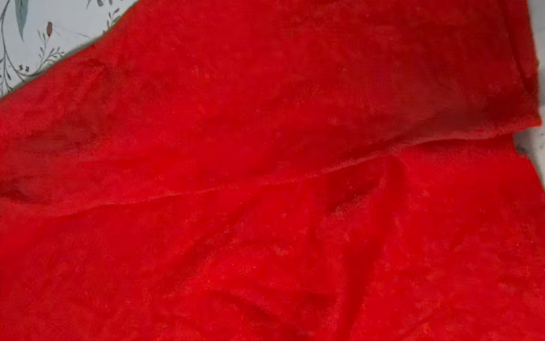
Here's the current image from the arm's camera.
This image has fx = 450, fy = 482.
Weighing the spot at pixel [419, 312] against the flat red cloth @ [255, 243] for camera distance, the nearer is the spot at pixel [419, 312].
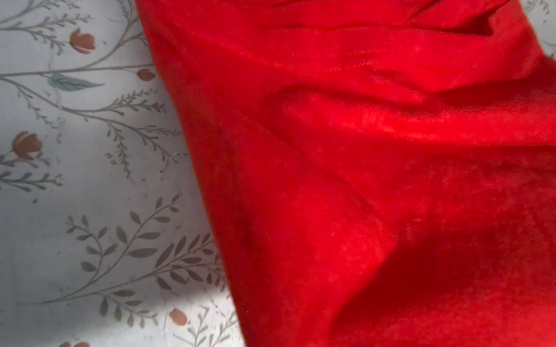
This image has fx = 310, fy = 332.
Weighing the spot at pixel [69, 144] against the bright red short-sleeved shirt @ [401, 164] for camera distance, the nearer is the spot at pixel [69, 144].
